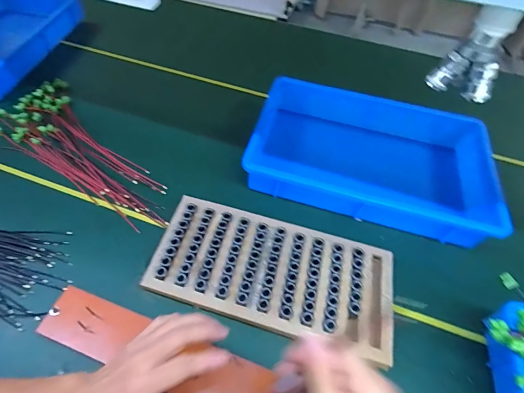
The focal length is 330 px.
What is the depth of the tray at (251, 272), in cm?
51.1
